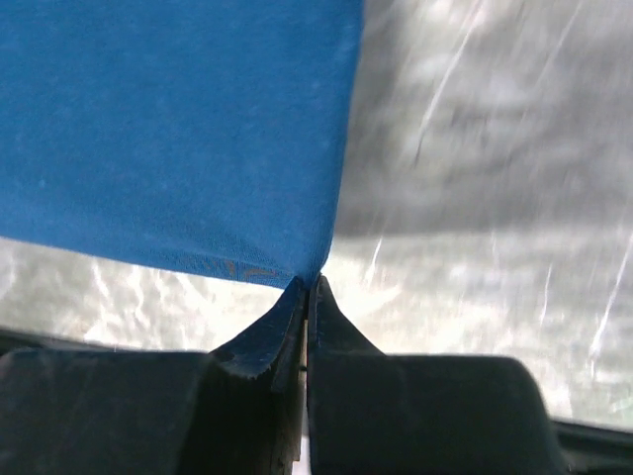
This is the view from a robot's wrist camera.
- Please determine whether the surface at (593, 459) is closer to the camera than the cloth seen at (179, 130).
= No.
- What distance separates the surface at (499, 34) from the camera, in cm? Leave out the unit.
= 9.6
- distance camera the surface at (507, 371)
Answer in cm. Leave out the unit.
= 3.3
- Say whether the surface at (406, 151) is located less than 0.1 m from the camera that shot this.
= No.
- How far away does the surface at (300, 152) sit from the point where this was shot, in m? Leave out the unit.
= 0.125
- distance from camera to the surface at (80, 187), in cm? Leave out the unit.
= 15.0
